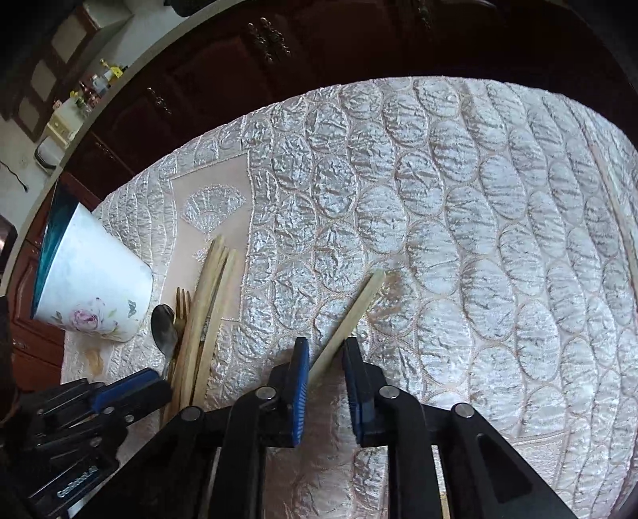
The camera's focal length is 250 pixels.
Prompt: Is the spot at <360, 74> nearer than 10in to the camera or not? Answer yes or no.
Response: no

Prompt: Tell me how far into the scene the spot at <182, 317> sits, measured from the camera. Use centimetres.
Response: ~16.1cm

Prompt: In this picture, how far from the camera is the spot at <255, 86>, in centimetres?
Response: ~54.3cm

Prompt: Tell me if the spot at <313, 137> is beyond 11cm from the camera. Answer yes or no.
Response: yes

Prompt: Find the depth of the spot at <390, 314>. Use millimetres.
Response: ~124mm

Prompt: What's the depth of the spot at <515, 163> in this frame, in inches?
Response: ~4.3in

